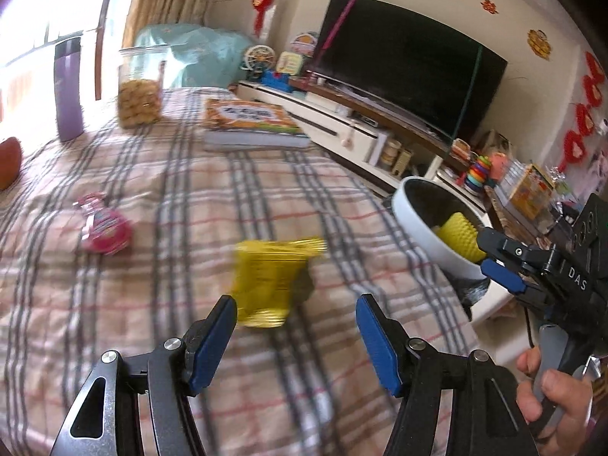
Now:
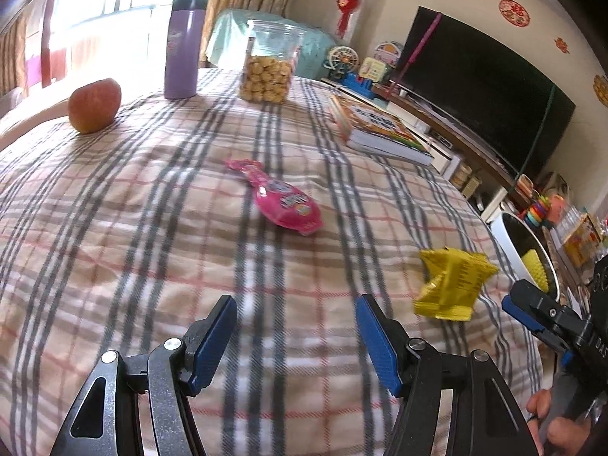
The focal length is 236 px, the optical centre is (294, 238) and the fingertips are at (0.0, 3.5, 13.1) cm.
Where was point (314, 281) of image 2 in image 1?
[122, 296]
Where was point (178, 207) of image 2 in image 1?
[40, 249]
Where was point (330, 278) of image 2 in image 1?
[136, 292]
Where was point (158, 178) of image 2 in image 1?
[31, 227]
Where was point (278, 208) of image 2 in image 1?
[91, 235]
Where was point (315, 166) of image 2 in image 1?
[150, 182]
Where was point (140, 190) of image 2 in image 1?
[21, 239]
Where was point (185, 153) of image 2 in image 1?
[53, 198]
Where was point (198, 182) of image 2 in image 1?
[55, 224]
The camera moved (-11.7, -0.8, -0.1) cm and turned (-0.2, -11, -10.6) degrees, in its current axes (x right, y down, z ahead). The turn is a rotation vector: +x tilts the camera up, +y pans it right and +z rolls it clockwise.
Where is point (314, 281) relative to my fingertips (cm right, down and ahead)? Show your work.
Same point in image 1: (122, 296)
Lens distortion: too large to triangulate
Depth: about 15.6 cm
Right of the camera = (x - centre x) * depth / focal length = (314 - 294) * 15.6 / 236 = 1.3 cm
Down from the camera = (y - centre y) * depth / focal length = (281 - 238) * 15.6 / 236 = 2.8 cm
From the fingertips = (right, down, depth) - fingertips = (1.3, 2.8, 15.6) - (0.0, 3.5, 13.1) = (1.3, -0.7, 2.5) cm
Between the fingers? no
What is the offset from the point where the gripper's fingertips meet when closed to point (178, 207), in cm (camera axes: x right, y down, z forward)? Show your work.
Same point in image 1: (40, 249)
Lens distortion: too large to triangulate
Depth: about 16.1 cm
Right of the camera: about -8.6 cm
Down from the camera: about -2.3 cm
From the fingertips = (right, down, depth) - fingertips = (-8.6, -2.3, 16.1) - (0.0, 3.5, 13.1) = (-8.6, -5.8, 3.0) cm
Between the fingers? no
